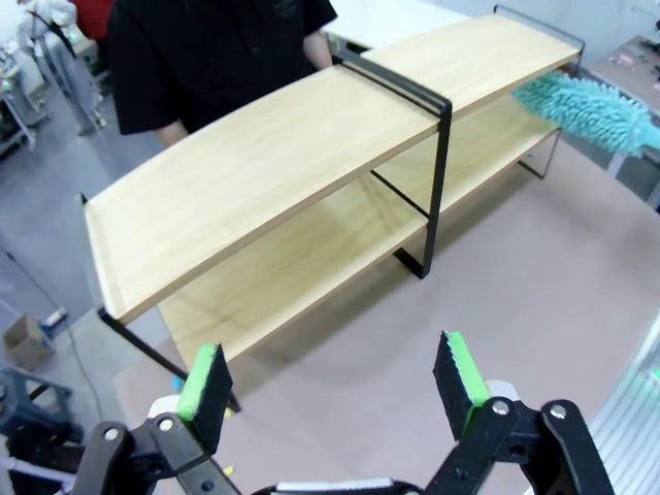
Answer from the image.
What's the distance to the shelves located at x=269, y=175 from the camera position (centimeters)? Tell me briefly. Depth: 37 centimetres.
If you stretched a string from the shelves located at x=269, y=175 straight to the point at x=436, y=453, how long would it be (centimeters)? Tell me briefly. Just about 46 centimetres.
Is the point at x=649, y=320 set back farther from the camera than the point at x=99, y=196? Yep.
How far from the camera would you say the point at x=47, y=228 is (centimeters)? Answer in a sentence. It's about 232 centimetres away.
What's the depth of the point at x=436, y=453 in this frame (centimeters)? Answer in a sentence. The depth is 49 centimetres.
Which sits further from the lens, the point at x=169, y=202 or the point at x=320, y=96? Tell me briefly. The point at x=320, y=96, I'd say.
